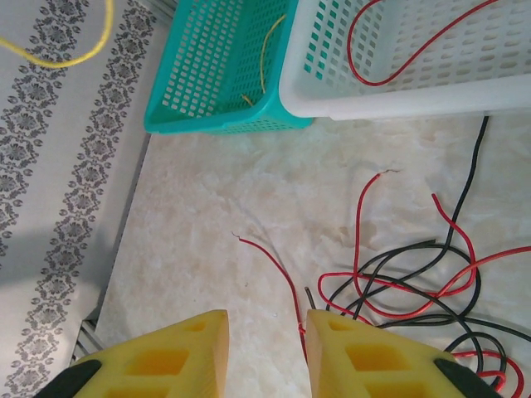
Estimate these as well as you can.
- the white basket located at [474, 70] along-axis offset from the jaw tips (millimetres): 224
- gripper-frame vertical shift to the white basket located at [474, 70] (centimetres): up by 5
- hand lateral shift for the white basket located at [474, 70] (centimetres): right by 18
